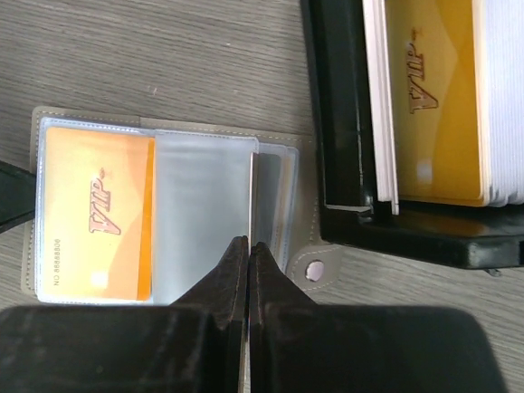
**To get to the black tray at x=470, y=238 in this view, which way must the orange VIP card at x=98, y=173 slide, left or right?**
right

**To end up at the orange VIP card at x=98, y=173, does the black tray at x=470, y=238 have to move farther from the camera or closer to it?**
farther

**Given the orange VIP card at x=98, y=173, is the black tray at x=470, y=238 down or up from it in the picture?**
down

